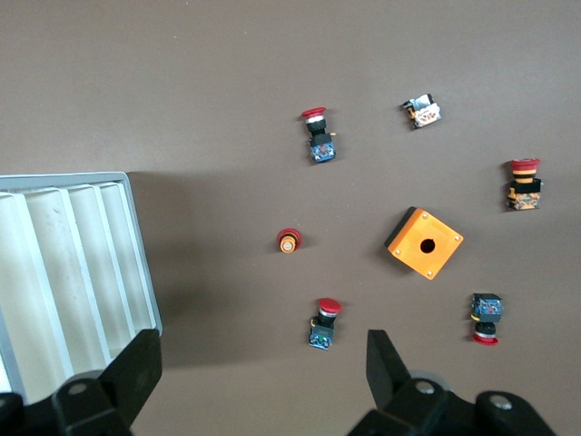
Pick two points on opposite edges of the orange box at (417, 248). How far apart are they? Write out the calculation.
True size ≈ 7.7 cm
Endpoints: (407, 264), (438, 220)
Apparent size = √((438 - 407)² + (264 - 220)²) = 54 px
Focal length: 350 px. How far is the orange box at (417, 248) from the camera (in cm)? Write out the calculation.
Depth = focal length × true size / apparent size = 350 × 7.7 / 54 = 49.9 cm
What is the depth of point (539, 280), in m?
0.563
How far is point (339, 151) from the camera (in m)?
0.545
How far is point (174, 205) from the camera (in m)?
0.573
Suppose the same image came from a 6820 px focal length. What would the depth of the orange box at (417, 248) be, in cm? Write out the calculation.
Depth = focal length × true size / apparent size = 6820 × 7.7 / 54 = 972.5 cm
